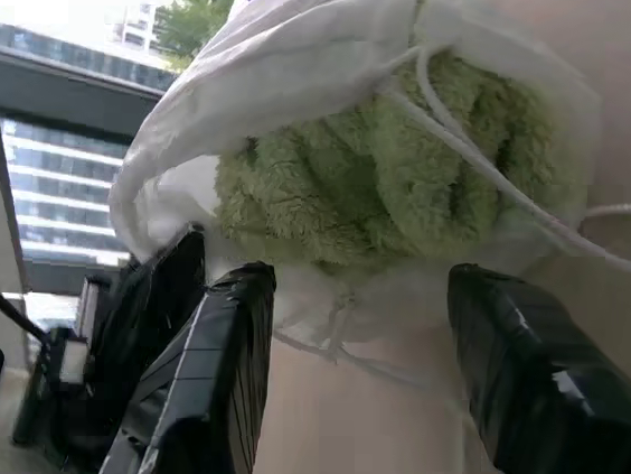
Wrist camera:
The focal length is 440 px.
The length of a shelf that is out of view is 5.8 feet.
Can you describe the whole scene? A white bag with drawstrings lies open on a pale surface, with something soft, fluffy and green inside it. Shiny black gripper fingers reach in from the bottom of the view. Through a window on the left, there are buildings and some green leaves.
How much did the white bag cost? Can't tell from the photo.
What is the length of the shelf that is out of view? The shelf is 5.8 feet long.
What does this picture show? A fluffy green item sits inside a white drawstring bag, with black gripper fingers in front of it and a window at the left.
what is distance of the point at 386,183 to the camera
A rough figure will do. 116 millimetres
